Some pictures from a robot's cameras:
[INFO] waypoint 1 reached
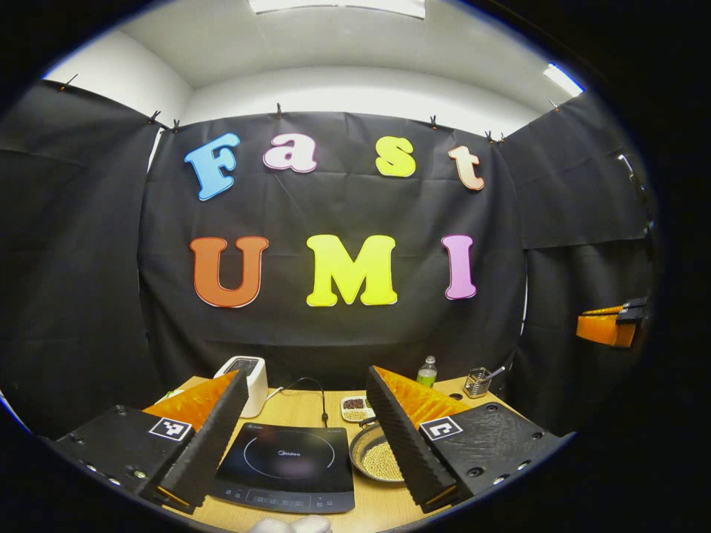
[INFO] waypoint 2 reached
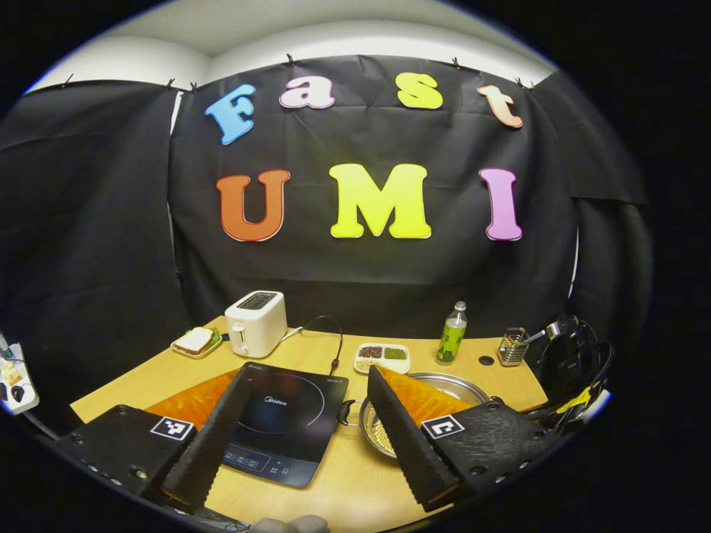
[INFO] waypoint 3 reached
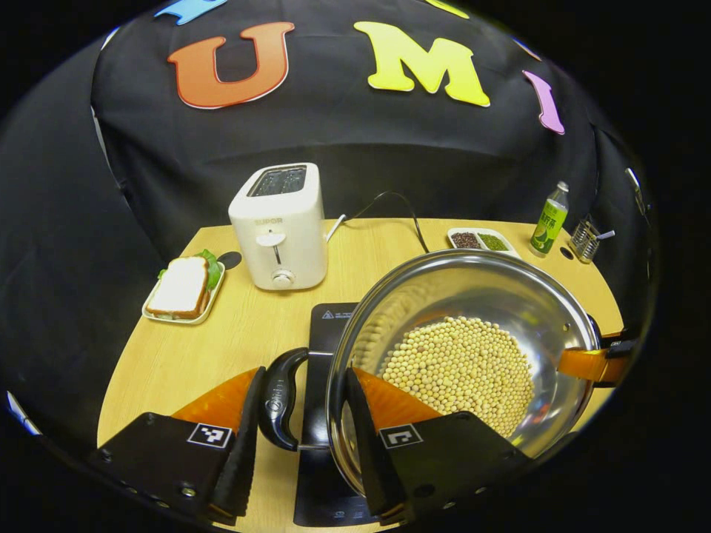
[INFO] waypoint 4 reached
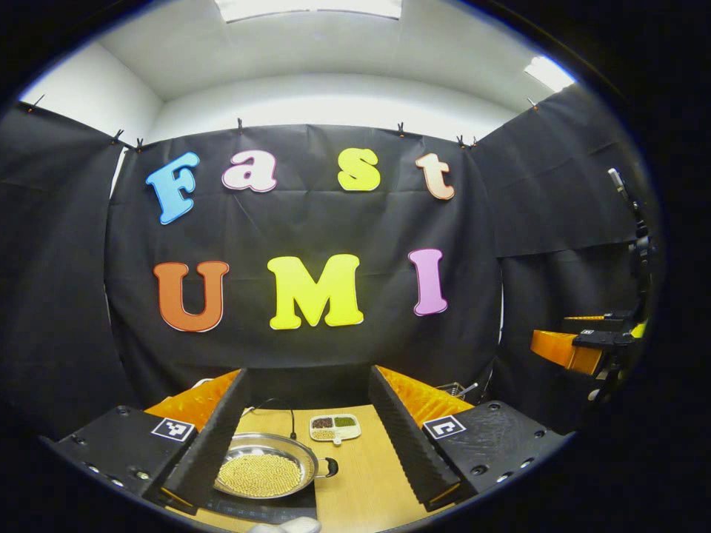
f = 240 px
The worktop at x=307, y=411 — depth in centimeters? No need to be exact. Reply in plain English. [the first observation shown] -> Judging by eye, the worktop at x=307, y=411 is 60 cm from the camera.
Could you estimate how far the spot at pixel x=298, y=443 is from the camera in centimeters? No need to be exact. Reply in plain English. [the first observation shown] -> Judging by eye, the spot at pixel x=298, y=443 is 39 cm from the camera.
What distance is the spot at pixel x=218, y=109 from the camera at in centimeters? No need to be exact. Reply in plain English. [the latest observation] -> The picture puts the spot at pixel x=218, y=109 at a depth of 82 cm.
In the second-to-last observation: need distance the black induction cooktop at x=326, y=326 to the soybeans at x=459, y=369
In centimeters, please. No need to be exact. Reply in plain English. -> A string stretched from the black induction cooktop at x=326, y=326 to the soybeans at x=459, y=369 would measure 15 cm.
